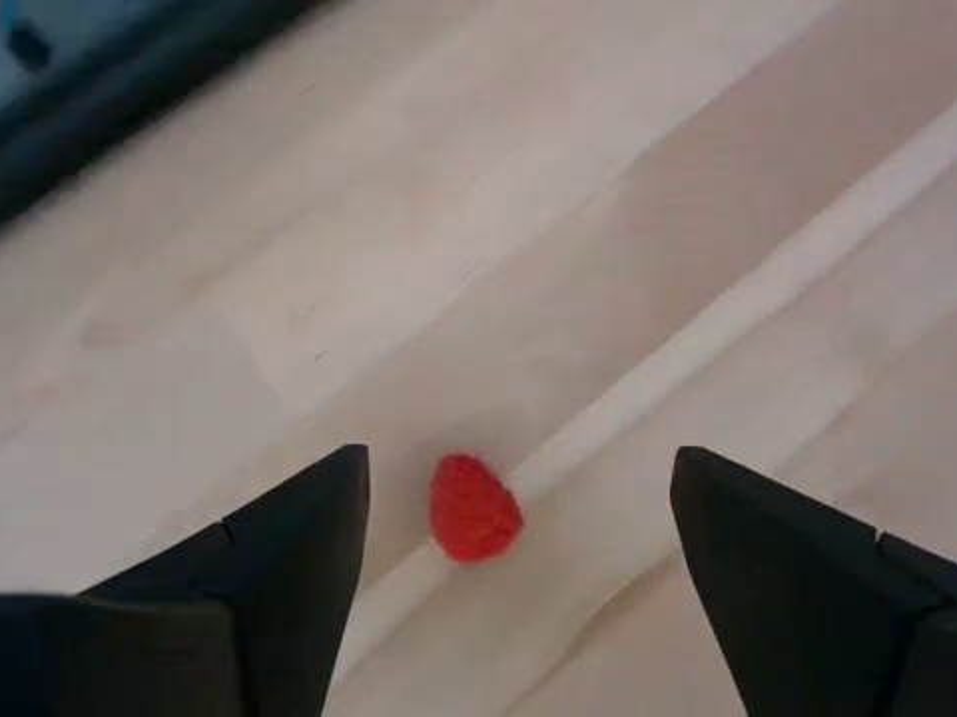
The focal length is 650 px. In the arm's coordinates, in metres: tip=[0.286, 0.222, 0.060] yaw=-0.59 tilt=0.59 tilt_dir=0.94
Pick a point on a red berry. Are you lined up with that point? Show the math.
Red berry: at (475, 506)
Spot straight below the gripper: (484, 491)
Gap right in the picture ≈ -0.003 m
Gap up in the picture ≈ -0.004 m
Picture right, in the arm's axes = (cos(yaw), sin(yaw)) = (cos(-0.59), sin(-0.59)) = (0.831, -0.556)
Picture up, in the arm's axes = (-sin(yaw), cos(yaw)) = (0.556, 0.831)
Move = gap right × picture right + gap up × picture up = -0.003 × (0.831, -0.556) + (-0.004) × (0.556, 0.831) = (-0.005, -0.002) m
Goal = tip + move = (0.286, 0.222) + (-0.005, -0.002) = (0.281, 0.220) m
Length of the move = √((-0.005)² + (-0.002)²) = 0.005 m
Lined up (within 0.02 m)? 0.005 < 0.02, so yes
